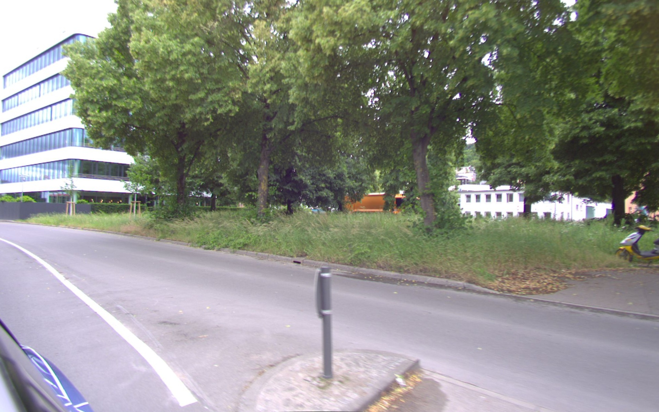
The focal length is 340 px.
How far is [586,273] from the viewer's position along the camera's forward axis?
8.58 m

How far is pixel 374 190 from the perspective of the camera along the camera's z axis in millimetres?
34640

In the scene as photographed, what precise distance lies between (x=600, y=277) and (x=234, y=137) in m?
14.5

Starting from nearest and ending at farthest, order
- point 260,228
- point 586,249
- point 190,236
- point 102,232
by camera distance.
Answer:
point 586,249
point 260,228
point 190,236
point 102,232

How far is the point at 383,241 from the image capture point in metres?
10.7

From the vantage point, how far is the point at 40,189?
44043 millimetres

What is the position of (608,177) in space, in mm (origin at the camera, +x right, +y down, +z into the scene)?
(12356, -1167, 14886)

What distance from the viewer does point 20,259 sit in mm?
11798

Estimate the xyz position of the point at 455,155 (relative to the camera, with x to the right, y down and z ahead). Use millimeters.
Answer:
(4600, -1692, 11990)

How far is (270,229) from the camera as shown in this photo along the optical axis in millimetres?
12261

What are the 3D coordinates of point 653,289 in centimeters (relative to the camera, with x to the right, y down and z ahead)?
(655, 164, 683)

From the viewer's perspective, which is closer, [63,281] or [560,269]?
[63,281]

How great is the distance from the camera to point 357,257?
9436 mm

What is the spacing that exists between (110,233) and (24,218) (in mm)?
20663

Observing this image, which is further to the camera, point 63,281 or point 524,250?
point 524,250

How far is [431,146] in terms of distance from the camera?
1014 cm

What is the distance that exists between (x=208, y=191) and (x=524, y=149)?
28709mm

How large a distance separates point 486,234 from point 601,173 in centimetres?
881

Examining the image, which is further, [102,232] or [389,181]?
[389,181]

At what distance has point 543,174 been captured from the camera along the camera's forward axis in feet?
63.1

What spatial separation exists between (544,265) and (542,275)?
0.75 m

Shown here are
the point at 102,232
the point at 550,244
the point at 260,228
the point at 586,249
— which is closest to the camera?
the point at 550,244

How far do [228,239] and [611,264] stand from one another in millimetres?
12579
